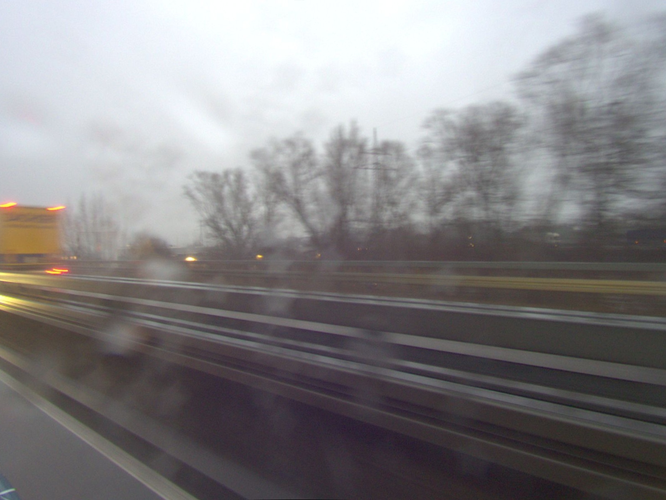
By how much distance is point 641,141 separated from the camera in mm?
21483

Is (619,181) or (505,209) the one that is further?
(505,209)

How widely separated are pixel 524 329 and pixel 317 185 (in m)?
33.7

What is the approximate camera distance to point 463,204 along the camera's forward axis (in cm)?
3441

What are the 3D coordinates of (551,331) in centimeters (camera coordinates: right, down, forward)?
(561, 204, 1120)

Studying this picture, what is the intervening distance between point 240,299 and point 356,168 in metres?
35.3

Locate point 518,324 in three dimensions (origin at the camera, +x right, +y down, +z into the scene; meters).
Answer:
(4.98, 1.97, 11.65)

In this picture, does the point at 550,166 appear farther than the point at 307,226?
No

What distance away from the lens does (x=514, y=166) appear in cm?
3267

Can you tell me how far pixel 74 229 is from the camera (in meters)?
19.0

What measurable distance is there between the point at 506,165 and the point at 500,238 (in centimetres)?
588

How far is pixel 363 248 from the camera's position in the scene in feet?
64.5

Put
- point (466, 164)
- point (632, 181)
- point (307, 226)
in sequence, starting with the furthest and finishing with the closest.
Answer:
1. point (307, 226)
2. point (466, 164)
3. point (632, 181)

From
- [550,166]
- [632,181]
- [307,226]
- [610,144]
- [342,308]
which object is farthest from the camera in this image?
[307,226]

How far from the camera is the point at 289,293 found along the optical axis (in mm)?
15930

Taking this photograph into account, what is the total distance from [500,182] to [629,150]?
10.7 metres

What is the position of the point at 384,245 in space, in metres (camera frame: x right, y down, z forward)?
(2.37, -0.23, 19.63)

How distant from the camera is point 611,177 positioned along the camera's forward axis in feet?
76.1

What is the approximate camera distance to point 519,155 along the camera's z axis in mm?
31523

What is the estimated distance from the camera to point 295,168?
3608cm

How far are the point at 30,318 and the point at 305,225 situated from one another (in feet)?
104

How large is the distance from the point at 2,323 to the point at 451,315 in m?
11.3

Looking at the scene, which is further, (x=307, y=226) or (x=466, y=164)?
(x=307, y=226)
